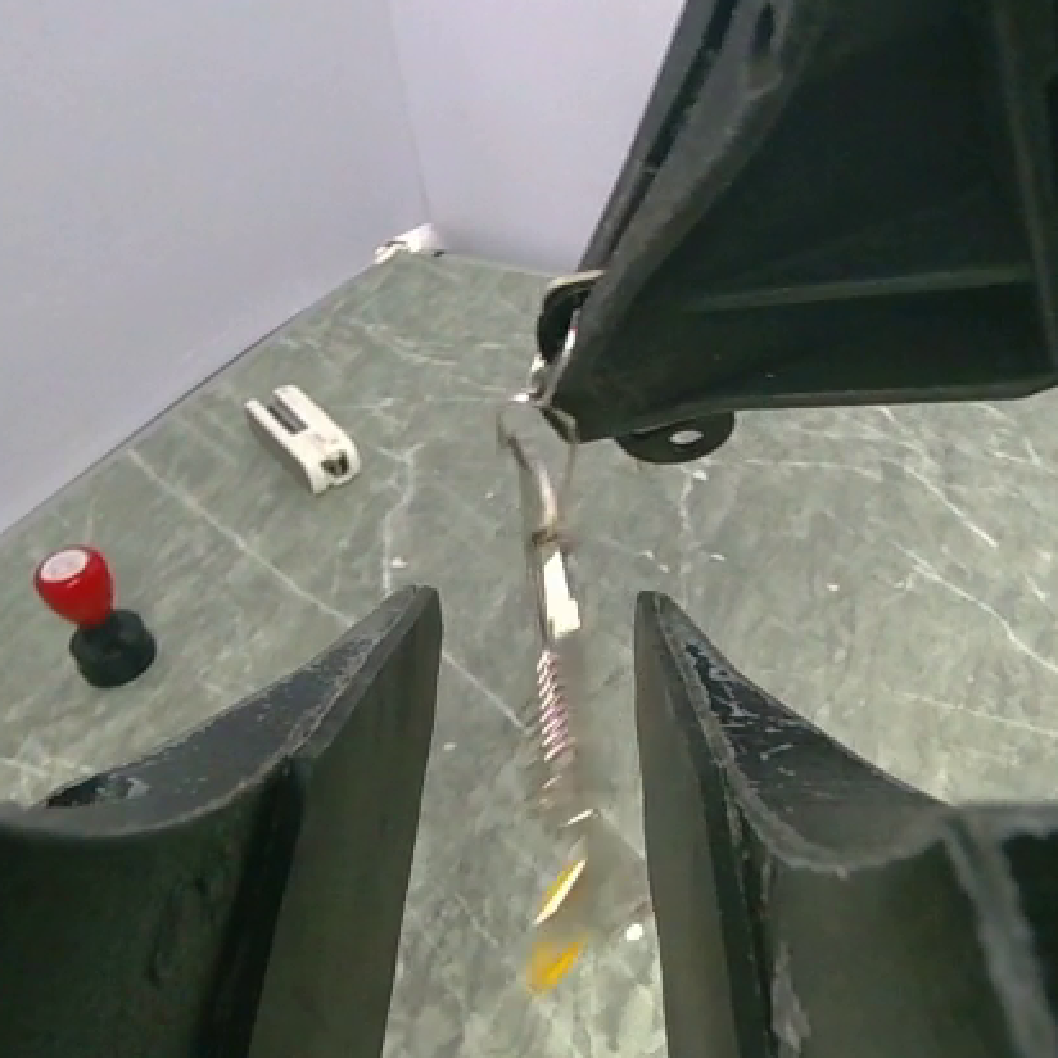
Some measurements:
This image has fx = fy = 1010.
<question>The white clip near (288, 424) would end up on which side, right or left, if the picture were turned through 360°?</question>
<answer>left</answer>
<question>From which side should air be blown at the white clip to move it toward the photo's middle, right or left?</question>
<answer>left</answer>
